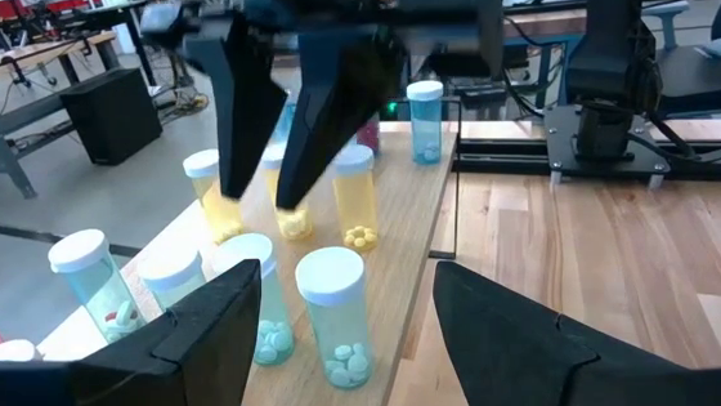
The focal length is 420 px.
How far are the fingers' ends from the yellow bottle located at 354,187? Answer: 135 millimeters
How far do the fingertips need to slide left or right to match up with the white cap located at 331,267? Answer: left by 5 millimeters
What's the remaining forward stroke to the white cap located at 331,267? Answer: 45 millimeters
